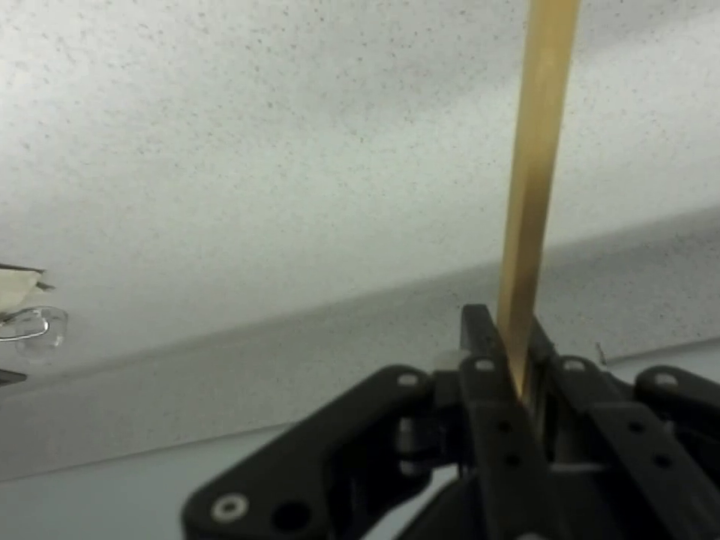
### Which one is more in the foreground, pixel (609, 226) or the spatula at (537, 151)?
the spatula at (537, 151)

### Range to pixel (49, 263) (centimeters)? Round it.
40 centimeters

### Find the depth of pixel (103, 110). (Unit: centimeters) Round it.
28 centimeters

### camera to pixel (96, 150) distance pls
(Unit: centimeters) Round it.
30 centimeters

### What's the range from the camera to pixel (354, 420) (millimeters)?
107 millimeters

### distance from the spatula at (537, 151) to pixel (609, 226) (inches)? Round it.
14 inches

